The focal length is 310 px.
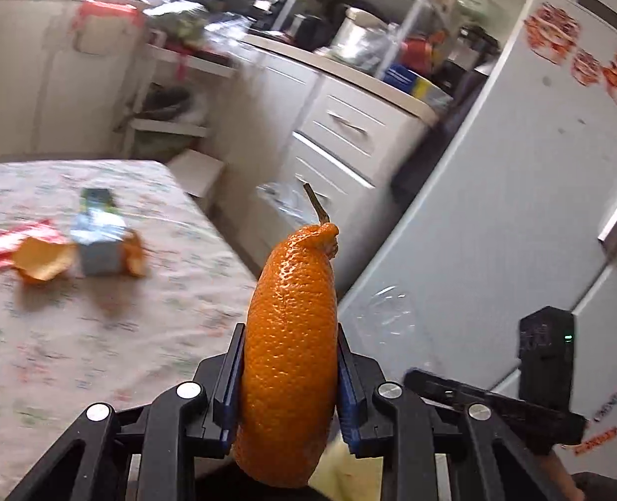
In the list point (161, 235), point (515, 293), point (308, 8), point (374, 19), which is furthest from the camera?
point (308, 8)

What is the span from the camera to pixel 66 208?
1.054 ft

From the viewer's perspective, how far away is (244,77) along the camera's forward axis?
105.7 centimetres

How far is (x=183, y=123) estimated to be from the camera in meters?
1.083

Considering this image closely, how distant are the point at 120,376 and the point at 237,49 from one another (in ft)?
4.184

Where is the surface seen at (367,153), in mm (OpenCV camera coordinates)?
(162, -263, 795)

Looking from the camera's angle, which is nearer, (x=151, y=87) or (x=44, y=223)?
(x=44, y=223)

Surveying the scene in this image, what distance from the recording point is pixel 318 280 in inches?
4.28

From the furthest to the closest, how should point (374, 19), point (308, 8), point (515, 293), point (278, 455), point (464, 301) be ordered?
point (308, 8), point (374, 19), point (464, 301), point (515, 293), point (278, 455)

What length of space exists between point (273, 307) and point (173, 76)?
1206mm

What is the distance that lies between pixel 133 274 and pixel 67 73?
110.6 centimetres

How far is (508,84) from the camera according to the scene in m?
0.431

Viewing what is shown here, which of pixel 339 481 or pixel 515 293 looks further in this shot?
pixel 515 293

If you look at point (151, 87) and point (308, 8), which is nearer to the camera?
point (151, 87)

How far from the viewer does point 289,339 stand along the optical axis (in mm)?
92

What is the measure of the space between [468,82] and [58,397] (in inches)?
41.26

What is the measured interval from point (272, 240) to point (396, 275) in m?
0.477

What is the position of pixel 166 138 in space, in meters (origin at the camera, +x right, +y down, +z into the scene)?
(-0.561, -0.455, 1.079)

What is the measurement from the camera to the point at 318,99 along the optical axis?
0.870 meters

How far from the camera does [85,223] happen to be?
27.5 centimetres

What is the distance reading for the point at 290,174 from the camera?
968mm

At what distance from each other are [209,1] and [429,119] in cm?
139.2

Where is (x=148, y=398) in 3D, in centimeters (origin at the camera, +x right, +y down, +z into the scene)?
(-13.1, 12.4, 20.8)
